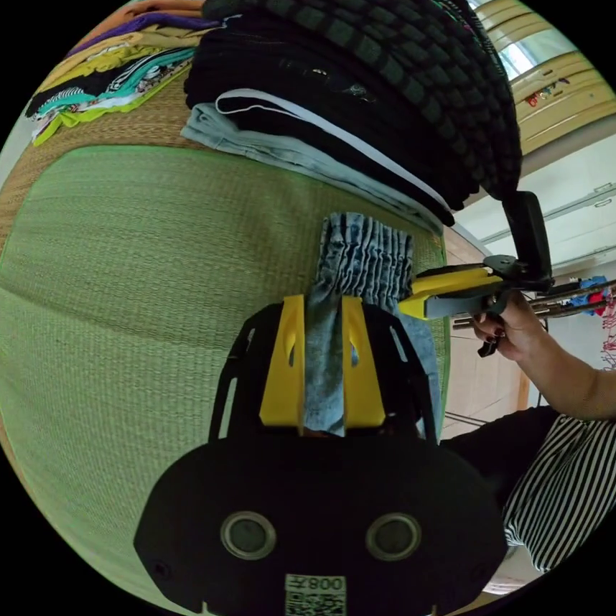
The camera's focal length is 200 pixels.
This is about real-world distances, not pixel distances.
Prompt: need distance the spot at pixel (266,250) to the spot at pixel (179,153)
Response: 17.3 centimeters

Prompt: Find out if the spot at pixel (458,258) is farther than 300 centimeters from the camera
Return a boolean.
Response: false

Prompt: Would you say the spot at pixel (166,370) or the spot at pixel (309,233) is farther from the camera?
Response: the spot at pixel (309,233)

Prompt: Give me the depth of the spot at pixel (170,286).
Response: 16.1 centimeters

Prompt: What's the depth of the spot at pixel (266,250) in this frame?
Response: 19.5 centimeters

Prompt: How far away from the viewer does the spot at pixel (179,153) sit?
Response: 17.0 centimeters

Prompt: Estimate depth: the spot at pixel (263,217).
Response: 19.8 centimeters

